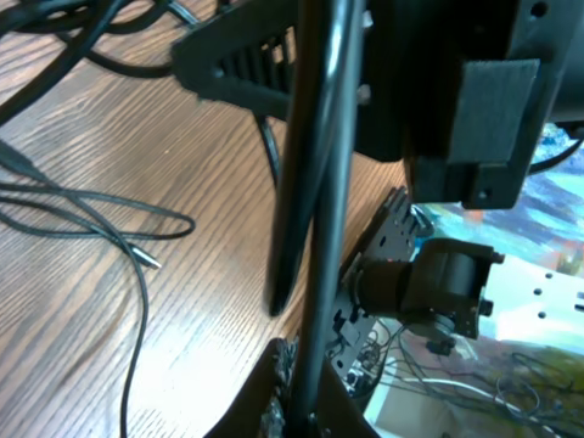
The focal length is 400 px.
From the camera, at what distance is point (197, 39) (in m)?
0.127

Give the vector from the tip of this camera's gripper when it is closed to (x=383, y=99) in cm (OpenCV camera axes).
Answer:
(2.6, -6.9, 2.0)

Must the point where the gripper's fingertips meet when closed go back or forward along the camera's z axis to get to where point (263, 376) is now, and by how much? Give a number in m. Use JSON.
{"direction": "back", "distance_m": 0.024}

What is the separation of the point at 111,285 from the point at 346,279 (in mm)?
236

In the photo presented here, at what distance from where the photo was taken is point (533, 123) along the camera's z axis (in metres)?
0.090

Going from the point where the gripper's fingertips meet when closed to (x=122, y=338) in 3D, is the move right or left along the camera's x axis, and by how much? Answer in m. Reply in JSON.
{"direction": "left", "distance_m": 0.135}

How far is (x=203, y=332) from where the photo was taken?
356 millimetres

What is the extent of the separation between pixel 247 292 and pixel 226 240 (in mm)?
56

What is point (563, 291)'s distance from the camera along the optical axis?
29.8 cm

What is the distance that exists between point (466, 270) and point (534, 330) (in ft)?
0.220

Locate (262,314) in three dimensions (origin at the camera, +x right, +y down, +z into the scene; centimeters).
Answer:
(-3.0, 9.5, 39.5)

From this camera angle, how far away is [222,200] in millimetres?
376

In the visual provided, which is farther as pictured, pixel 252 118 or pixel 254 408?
pixel 252 118

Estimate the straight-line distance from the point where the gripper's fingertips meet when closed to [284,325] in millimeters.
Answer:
325

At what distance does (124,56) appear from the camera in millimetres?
327

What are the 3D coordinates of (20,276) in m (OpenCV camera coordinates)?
(-0.188, 0.040, 0.275)

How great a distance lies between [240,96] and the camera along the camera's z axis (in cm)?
13.6

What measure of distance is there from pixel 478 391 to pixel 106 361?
51.69 inches

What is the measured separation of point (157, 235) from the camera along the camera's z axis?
33.6cm

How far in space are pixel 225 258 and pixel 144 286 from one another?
79 millimetres

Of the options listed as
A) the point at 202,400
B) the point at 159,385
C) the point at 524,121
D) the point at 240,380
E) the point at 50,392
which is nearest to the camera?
the point at 524,121

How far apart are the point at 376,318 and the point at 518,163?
1.211ft

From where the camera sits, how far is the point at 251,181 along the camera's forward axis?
39.6 centimetres

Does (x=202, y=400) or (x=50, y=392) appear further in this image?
(x=202, y=400)

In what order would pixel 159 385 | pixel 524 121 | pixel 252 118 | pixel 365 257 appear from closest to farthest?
pixel 524 121, pixel 159 385, pixel 252 118, pixel 365 257

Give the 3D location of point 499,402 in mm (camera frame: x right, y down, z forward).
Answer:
(658, 581, 1230)

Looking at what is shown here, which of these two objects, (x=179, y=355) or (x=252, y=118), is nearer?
(x=179, y=355)
